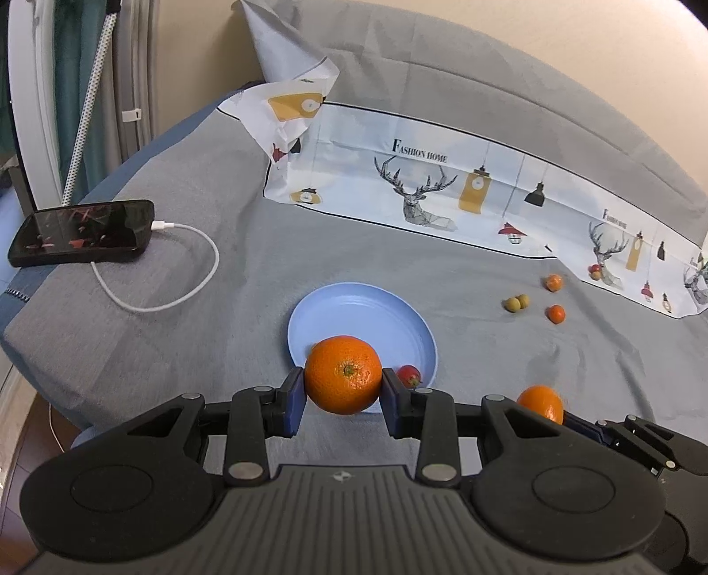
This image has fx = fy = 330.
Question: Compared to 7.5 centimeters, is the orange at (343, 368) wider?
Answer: No

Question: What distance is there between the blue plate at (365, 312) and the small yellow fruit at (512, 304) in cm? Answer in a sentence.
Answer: The estimated distance from the small yellow fruit at (512, 304) to the blue plate at (365, 312) is 28.0 centimeters.

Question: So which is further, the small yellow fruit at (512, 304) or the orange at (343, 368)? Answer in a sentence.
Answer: Of the small yellow fruit at (512, 304) and the orange at (343, 368), the one farther from the camera is the small yellow fruit.

